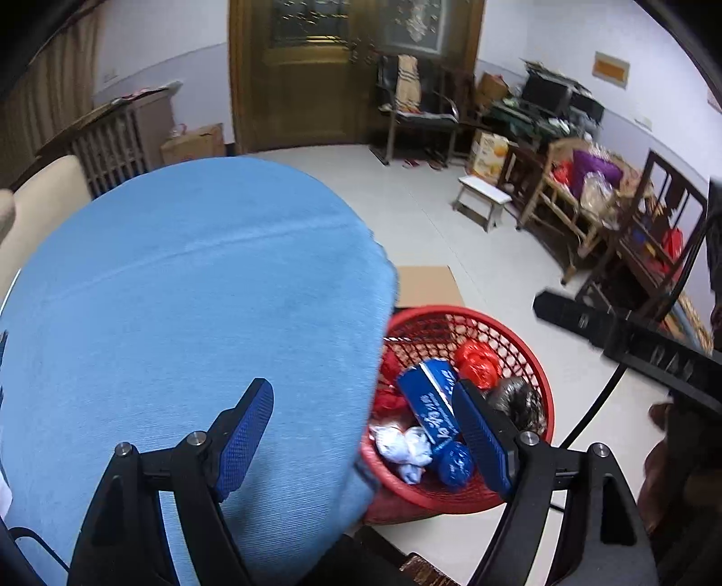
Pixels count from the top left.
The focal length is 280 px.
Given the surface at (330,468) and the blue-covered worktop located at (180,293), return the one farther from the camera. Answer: Between the surface at (330,468) and the blue-covered worktop located at (180,293), the greater distance from the camera belongs to the blue-covered worktop located at (180,293).
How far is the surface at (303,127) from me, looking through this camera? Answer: The camera sees the surface at (303,127) at a depth of 6.8 ft.
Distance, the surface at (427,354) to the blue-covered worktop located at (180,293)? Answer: Measured point to point, the surface at (427,354) and the blue-covered worktop located at (180,293) are 1.1 ft apart.
